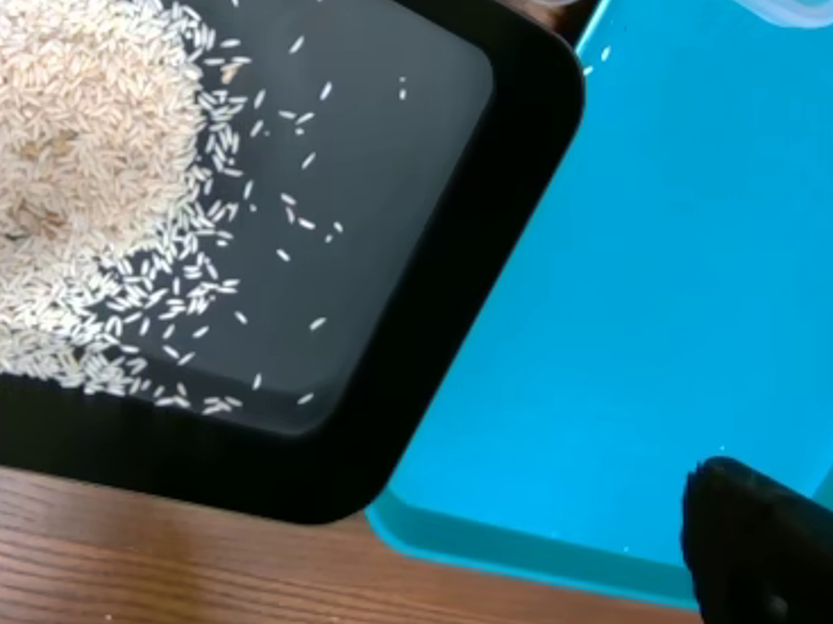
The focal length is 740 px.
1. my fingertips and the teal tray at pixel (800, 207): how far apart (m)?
0.322 m
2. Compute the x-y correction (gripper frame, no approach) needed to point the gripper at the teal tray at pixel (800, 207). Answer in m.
Right 0.212 m and down 0.068 m
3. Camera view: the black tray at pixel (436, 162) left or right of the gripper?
Right
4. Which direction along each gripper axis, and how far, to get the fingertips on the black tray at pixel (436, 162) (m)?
Right 0.037 m, down 0.027 m and forward 0.184 m
